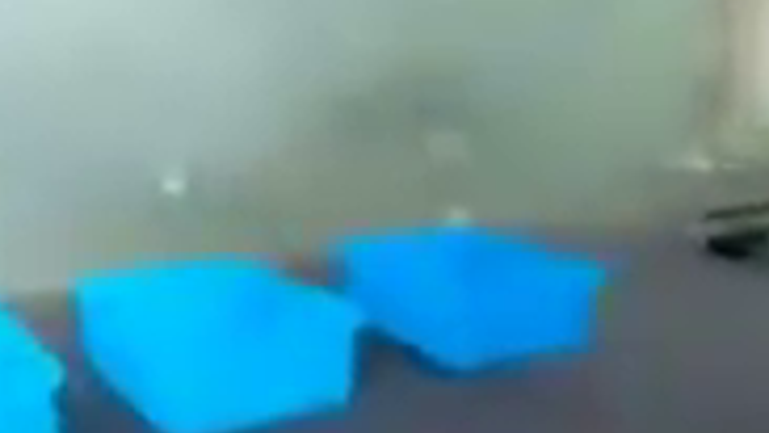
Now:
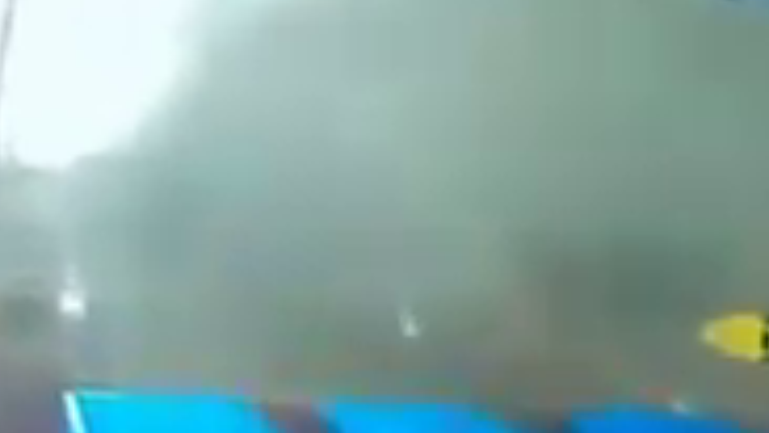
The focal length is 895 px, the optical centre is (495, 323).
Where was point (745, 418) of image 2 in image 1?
[527, 225]
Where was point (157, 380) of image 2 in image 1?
out of view
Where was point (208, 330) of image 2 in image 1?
out of view
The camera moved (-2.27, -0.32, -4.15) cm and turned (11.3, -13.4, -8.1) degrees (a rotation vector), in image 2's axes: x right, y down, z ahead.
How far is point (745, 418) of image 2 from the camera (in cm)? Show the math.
Same point in image 1: (527, 225)
Lens distortion: too large to triangulate
Depth ~ 103.3 cm
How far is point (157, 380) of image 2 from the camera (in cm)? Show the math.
Same point in image 1: out of view, so can't triangulate
Depth ~ 73.8 cm
